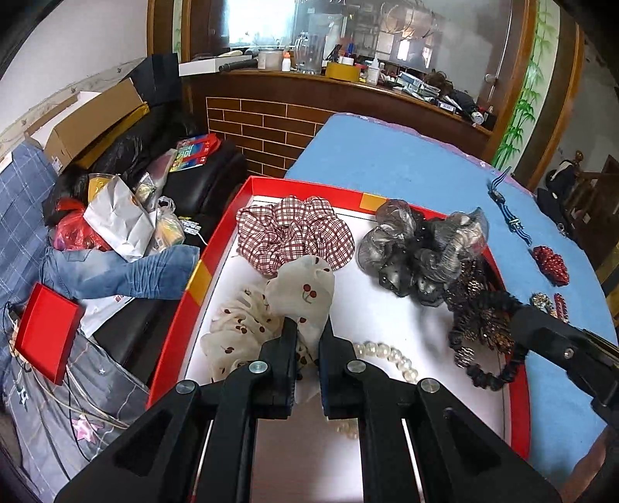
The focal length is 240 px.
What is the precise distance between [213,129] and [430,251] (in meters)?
1.031

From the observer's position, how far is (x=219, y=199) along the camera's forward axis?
79.2cm

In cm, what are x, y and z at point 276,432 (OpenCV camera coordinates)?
(-1.8, 9.9, 10.9)

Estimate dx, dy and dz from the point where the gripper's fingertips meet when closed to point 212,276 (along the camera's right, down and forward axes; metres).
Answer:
(-0.070, -0.022, 0.034)

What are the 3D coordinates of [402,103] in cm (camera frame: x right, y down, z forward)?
(28.9, -47.4, 56.8)

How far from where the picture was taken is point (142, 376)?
1.562 ft

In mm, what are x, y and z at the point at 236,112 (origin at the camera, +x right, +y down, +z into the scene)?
(-276, -568, 764)

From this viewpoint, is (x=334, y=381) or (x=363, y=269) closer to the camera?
(x=334, y=381)

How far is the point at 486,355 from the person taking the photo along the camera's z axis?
0.155 m

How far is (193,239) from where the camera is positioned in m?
0.666

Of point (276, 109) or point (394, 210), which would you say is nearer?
point (394, 210)

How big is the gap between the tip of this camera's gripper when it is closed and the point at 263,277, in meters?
0.063

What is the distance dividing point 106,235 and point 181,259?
236mm

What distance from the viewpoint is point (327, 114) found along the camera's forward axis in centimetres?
66.3

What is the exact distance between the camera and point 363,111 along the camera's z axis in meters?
0.626

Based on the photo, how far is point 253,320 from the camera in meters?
0.109

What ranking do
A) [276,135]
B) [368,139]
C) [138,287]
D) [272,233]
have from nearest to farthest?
[272,233] < [368,139] < [138,287] < [276,135]

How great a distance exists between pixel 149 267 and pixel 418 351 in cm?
61.7

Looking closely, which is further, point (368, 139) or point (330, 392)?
point (368, 139)

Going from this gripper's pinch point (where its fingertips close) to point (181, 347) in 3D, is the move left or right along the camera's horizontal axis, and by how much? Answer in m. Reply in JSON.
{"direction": "left", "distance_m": 0.078}

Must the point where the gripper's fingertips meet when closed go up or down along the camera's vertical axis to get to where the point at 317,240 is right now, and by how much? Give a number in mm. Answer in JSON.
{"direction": "up", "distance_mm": 48}

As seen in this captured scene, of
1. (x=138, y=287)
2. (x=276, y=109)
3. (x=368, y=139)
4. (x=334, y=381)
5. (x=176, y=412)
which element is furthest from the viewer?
(x=276, y=109)

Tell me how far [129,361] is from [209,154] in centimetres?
70.5

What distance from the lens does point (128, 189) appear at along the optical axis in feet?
1.665

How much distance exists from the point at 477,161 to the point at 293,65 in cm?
63.7

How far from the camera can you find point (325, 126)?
44.9cm

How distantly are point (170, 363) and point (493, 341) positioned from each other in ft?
0.792
